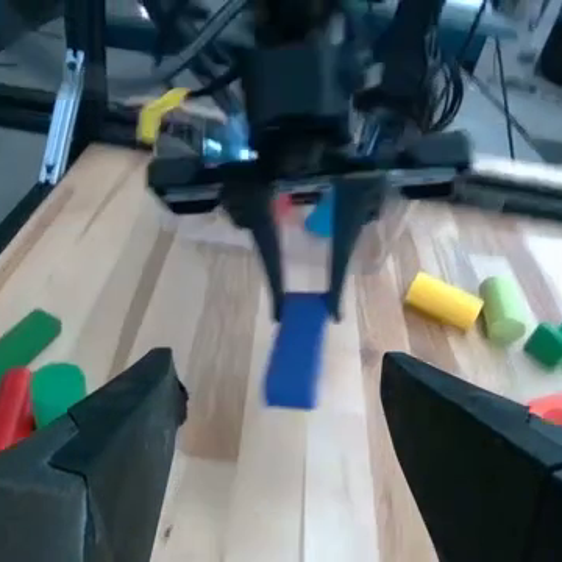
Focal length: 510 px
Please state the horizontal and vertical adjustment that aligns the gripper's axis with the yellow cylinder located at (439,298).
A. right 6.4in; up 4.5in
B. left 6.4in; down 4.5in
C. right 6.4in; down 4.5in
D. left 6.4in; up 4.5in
C
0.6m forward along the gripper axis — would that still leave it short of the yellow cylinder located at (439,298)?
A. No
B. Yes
A
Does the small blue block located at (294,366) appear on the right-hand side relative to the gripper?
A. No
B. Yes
B
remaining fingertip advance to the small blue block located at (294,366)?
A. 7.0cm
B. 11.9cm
B
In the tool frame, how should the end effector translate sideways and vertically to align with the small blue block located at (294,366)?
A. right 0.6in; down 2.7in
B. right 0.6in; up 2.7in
A
